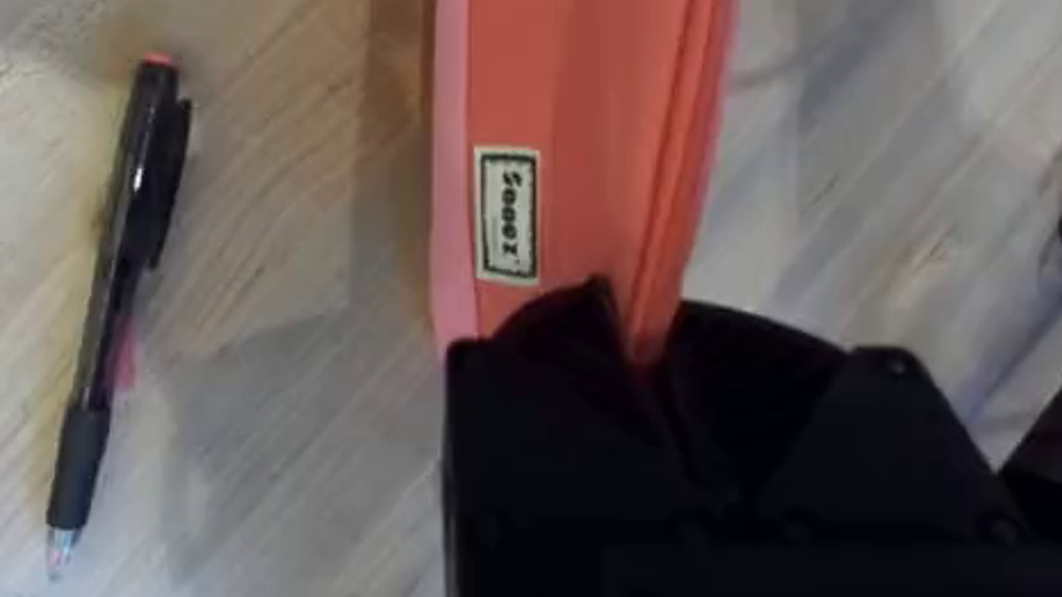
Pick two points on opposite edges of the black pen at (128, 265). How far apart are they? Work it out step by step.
Physical size: about 13.7 cm
Edge pixels: (72, 548), (169, 59)
Apparent size = sqrt((169 - 72)^2 + (548 - 59)^2) = 499 px
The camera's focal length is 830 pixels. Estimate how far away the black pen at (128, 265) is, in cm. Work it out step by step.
Distance = focal length * physical size / apparent size = 830 * 13.7 / 499 = 22.8 cm
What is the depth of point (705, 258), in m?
0.301
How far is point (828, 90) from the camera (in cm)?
31.0
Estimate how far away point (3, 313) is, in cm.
22.0
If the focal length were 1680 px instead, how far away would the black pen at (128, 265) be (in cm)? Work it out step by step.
Distance = focal length * physical size / apparent size = 1680 * 13.7 / 499 = 46.1 cm
